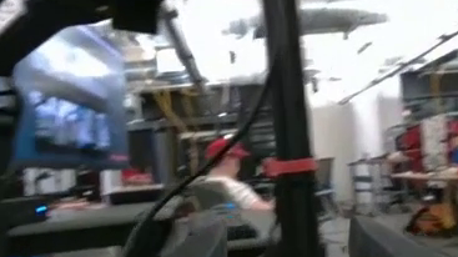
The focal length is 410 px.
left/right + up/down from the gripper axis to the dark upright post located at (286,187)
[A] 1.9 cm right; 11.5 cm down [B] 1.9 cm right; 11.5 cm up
[A] 1.9 cm right; 11.5 cm down
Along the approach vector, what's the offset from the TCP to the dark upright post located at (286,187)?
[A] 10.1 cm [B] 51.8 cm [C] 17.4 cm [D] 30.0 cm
[D] 30.0 cm
